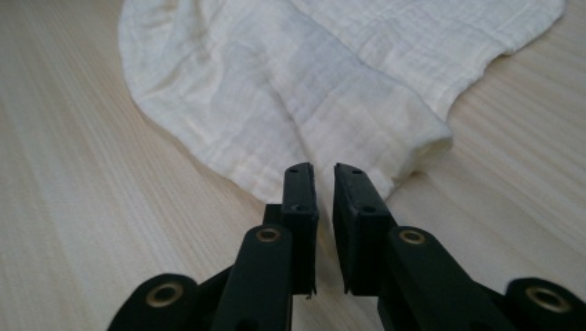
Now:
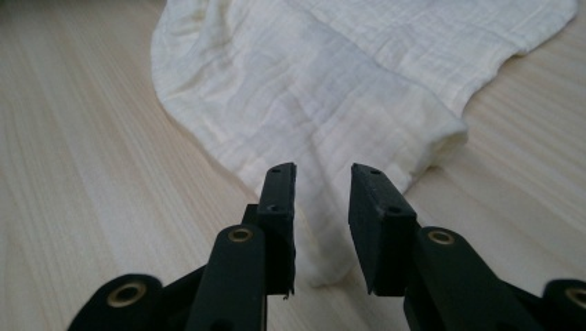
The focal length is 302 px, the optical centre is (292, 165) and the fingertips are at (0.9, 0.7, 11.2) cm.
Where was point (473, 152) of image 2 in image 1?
[457, 156]
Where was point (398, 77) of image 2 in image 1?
[382, 76]
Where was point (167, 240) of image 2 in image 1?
[132, 251]
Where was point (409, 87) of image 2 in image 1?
[393, 87]
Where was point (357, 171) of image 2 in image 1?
[339, 171]
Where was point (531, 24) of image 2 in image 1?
[519, 22]
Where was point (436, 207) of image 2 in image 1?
[417, 214]
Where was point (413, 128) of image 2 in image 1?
[397, 132]
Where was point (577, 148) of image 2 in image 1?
[560, 153]
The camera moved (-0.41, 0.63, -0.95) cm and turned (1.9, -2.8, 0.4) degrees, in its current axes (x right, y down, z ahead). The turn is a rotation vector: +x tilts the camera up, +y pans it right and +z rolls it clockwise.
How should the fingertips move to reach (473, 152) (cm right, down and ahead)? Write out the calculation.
Match in image 1: (457, 156)
Lens distortion: small
Corrected for the turn = (457, 156) rotated by (-1.9, 2.8, -0.4) degrees = (477, 165)
Parallax in y = 165 - 152 = 13 px
Pixels from centre = 165 - 165 = 0 px
Depth = (focal length × move down - pixels from centre × move ahead) / parallax = (302 × 0.63 - 0 × (-0.95)) / 13 = (190.26 - 0) / 13 = 190.26 / 13 = 14.6 cm
Right of the camera = (x - centre x) × depth / focal length = (473 - 292) × 14.6 / 302 = 8.8 cm
Down from the camera = (y - centre y) × depth / focal length = (152 - 165) × 14.6 / 302 = -0.6 cm
Offset = (right, down, depth) - fingertips = (8.8, -0.6, 14.6) - (0.9, 0.7, 11.2) = (7.9, -1.3, 3.4) cm
Would closing now pinch that exact spot? no
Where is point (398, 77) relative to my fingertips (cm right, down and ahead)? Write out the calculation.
Match in image 1: (382, 76)
Lens distortion: small
Corrected for the turn = (382, 76) rotated by (-1.9, 2.8, -0.4) degrees = (397, 85)
Parallax in y = 85 - 77 = 8 px, too small to triangulate
Estimated depth ≈ 16.4 cm
Right of the camera = (x - centre x) × depth / focal length = (398 - 292) × 16.4 / 302 = 5.8 cm
Down from the camera = (y - centre y) × depth / focal length = (77 - 165) × 16.4 / 302 = -4.8 cm
Offset = (right, down, depth) - fingertips = (5.8, -4.8, 16.4) - (0.9, 0.7, 11.2) = (4.9, -5.5, 5.2) cm
Would closing now pinch that exact spot? no
